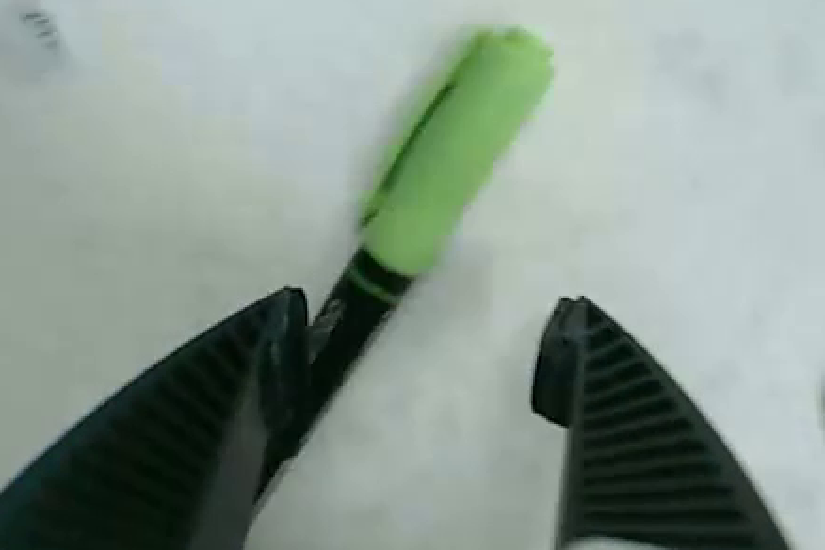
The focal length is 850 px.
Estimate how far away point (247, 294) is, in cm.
17.1
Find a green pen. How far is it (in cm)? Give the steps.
Location: (469, 112)
Edges: (364, 202), (440, 251)
Apparent size = sqrt((440 - 364)^2 + (251 - 202)^2) = 90 px
Real size ≈ 1.7 cm
Depth = focal length * real size / apparent size = 850 * 1.7 / 90 = 16.1 cm
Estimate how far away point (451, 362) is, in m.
0.165
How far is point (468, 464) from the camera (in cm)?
16.8
